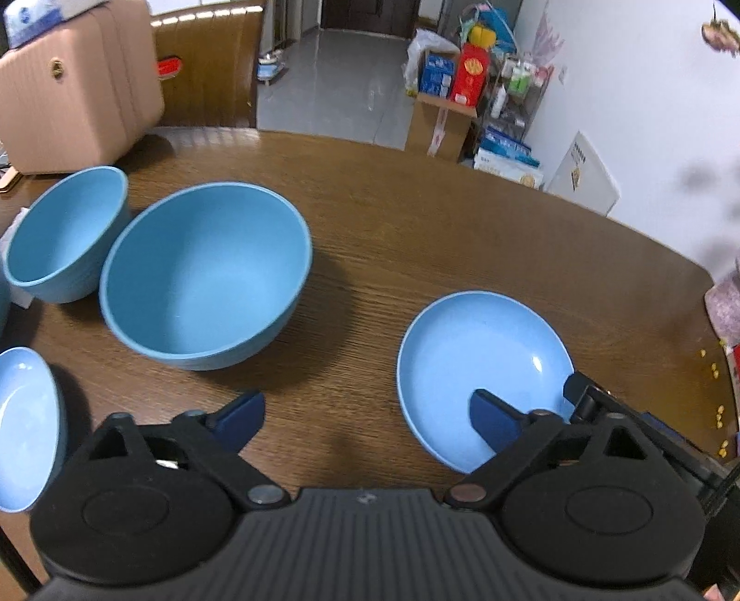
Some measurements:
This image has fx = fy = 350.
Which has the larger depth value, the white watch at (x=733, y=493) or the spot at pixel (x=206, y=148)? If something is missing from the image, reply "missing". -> missing
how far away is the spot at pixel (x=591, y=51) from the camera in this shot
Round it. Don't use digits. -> eighty-six centimetres
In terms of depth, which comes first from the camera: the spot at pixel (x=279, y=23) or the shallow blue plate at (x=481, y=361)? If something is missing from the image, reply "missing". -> the shallow blue plate at (x=481, y=361)
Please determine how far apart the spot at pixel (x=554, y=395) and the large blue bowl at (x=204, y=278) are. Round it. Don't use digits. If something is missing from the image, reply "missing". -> thirty centimetres
